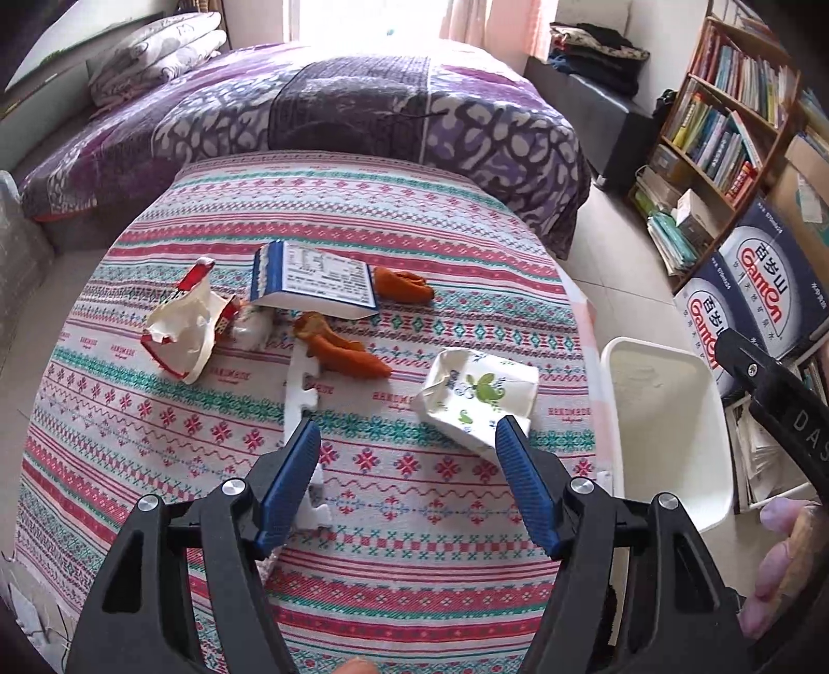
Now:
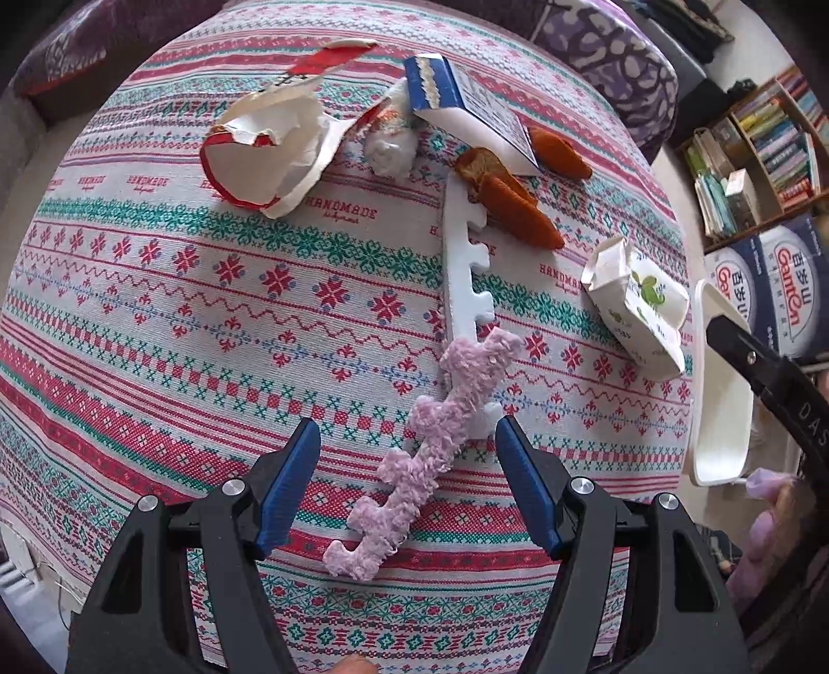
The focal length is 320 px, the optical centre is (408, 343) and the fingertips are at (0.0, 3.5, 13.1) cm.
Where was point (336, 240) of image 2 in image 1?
[224, 397]
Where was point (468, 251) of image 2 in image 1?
[301, 396]
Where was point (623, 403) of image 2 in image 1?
[482, 497]
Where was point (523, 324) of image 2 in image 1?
[354, 444]
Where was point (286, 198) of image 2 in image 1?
[192, 372]
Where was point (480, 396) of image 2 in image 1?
[310, 499]
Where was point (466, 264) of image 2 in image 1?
[297, 407]
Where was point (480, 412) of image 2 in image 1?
[308, 511]
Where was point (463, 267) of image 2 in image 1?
[295, 410]
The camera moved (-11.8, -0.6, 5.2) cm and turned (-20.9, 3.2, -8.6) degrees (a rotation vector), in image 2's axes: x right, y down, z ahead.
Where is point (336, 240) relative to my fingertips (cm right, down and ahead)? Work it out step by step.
Same point in image 1: (224, 397)
Lens distortion: too large to triangulate
Depth ~ 15.5 cm
Right of the camera ~ -3.7 cm
Down from the camera ~ -5.3 cm
Offset = (right, down, depth) - fingertips = (-3.7, -5.3, 15.5) - (0.0, 3.5, 13.1) = (-3.7, -8.8, 2.4) cm
Between the fingers? no
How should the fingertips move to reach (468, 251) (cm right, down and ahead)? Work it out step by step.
Same point in image 1: (301, 396)
Lens distortion: small
Without the rotation = (301, 396) rotated by (20.9, -3.2, 8.6) degrees = (281, 259)
Parallax in x = 281 - 468 = -187 px
Pixels from centre = 281 - 408 = -127 px
Depth = (focal length * move right - pixels from centre * move ahead) / parallax = (320 * (-11.8) - (-127) * 5.2) / (-187) = (-3776 - (-660.4)) / (-187) = -3115.6 / (-187) = 16.7 cm
Right of the camera ~ 3.3 cm
Down from the camera ~ -5.0 cm
Offset = (right, down, depth) - fingertips = (3.3, -5.0, 16.7) - (0.0, 3.5, 13.1) = (3.3, -8.5, 3.6) cm
Between the fingers? no
